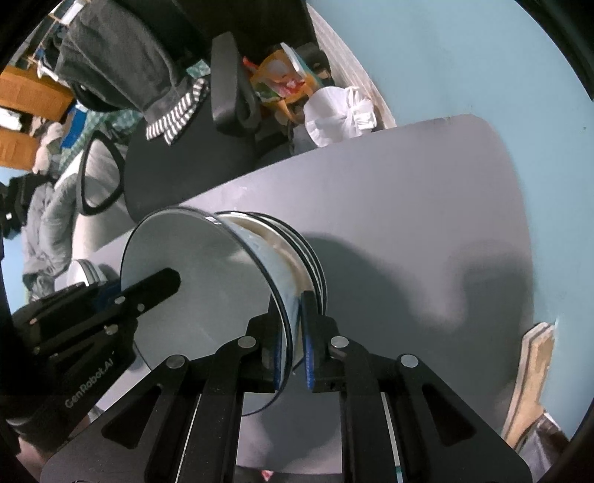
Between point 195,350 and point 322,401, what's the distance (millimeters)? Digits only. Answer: 139
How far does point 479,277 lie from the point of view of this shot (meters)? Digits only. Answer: 0.150
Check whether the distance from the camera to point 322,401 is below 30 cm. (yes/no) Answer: yes
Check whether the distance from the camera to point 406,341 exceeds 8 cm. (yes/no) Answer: yes
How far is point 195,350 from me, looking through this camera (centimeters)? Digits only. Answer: 14.1
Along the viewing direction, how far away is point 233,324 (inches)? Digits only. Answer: 5.9
